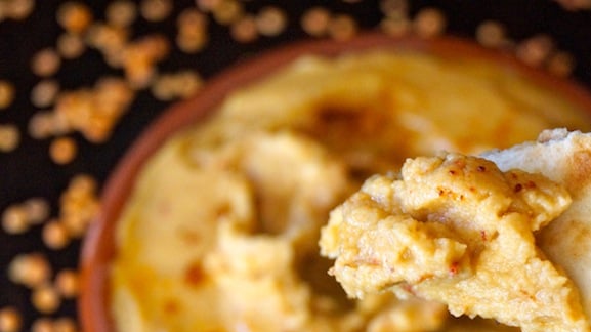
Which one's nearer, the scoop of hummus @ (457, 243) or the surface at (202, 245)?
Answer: scoop of hummus @ (457, 243)
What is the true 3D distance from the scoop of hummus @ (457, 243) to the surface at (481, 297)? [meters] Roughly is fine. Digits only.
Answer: 0.01
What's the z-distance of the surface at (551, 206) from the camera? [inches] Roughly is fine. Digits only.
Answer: 9
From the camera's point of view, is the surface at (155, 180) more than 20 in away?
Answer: No.
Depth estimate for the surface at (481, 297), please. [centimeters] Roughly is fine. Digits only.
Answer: 25
